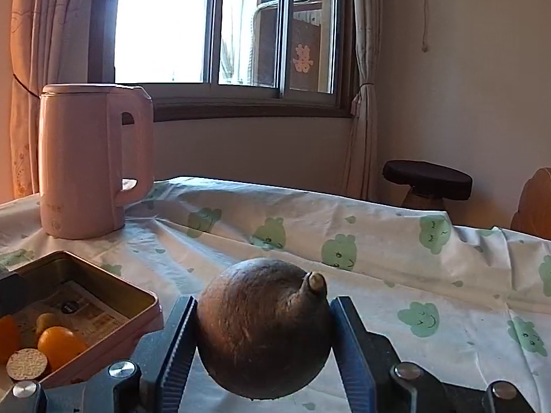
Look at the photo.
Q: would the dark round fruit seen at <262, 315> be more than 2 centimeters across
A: yep
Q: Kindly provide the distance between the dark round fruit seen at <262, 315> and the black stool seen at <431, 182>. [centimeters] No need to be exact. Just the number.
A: 198
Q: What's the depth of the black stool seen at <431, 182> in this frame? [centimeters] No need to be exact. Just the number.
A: 179
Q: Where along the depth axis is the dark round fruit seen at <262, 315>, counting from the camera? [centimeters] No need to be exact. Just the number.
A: 10
